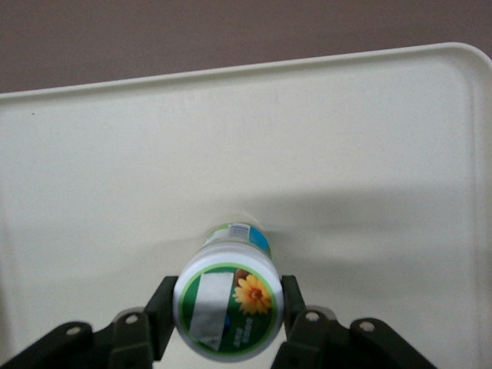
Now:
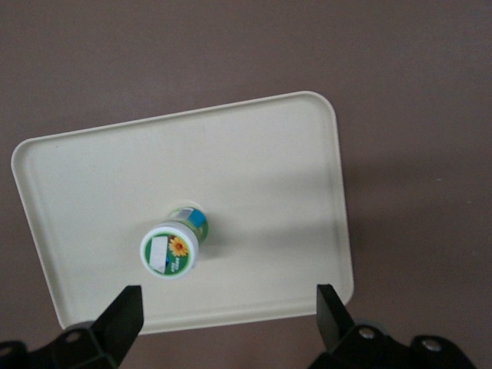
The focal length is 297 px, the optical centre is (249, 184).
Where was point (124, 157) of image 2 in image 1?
[141, 136]
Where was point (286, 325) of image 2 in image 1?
out of view
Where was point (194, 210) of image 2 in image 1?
[252, 227]
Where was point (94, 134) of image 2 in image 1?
[96, 96]
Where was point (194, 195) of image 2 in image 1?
[249, 206]
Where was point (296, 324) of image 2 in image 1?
out of view
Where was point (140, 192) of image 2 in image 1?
[161, 196]
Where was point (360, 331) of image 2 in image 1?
on the gripper
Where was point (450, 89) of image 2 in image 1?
out of view
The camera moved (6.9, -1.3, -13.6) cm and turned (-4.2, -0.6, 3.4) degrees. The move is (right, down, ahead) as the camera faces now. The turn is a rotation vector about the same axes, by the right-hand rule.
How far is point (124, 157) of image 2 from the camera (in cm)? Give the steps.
Same point in image 1: (141, 136)
Lens distortion: small
With the camera's turn undone = (141, 136) rotated by (4.2, 0.6, -3.4) degrees = (140, 120)
Shift in y = 120 - 157 = -37 px
Pixels from centre = 120 - 184 = -64 px
Depth = (focal length * move down - pixels from centre * move ahead) / shift = (297 * (-1.3) - (-64) * (-13.6)) / (-37) = (-386.1 - 870.4) / (-37) = -1256.5 / (-37) = 34.0 cm
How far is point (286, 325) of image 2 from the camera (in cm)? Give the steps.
Same point in image 1: out of view, so can't triangulate
Depth: about 38.2 cm
